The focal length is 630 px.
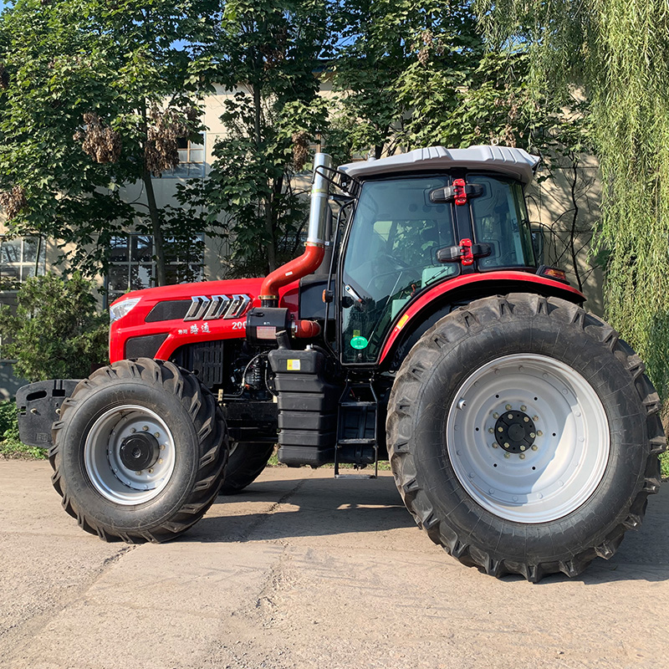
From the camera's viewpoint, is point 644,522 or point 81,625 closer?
point 81,625

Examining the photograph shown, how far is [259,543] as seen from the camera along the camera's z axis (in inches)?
157

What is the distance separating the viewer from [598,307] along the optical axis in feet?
44.6

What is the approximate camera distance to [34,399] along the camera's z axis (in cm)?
468

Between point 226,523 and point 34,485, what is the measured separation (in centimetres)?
258

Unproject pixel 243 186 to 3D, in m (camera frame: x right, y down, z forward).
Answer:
(-1.42, -2.30, 9.84)

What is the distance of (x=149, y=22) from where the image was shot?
1023 centimetres

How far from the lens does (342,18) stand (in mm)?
10461

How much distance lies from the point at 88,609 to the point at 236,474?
2.60 m

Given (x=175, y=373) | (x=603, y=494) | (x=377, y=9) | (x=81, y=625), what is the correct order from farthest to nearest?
(x=377, y=9) > (x=175, y=373) > (x=603, y=494) > (x=81, y=625)

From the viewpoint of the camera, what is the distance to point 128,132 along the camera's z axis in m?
9.75

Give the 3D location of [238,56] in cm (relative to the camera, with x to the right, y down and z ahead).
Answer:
(-156, -454, 1030)

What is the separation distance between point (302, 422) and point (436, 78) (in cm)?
682

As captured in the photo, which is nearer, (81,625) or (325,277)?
(81,625)

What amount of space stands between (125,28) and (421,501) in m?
9.99

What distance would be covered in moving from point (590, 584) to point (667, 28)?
598 cm

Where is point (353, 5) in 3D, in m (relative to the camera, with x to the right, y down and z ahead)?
(0.31, -5.49, 10.53)

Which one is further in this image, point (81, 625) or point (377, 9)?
point (377, 9)

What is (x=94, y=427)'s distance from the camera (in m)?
4.13

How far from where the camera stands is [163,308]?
4836 mm

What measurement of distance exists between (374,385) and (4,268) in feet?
43.2

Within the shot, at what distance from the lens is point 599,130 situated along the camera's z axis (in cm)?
723

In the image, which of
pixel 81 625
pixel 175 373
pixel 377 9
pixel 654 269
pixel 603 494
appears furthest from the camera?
pixel 377 9
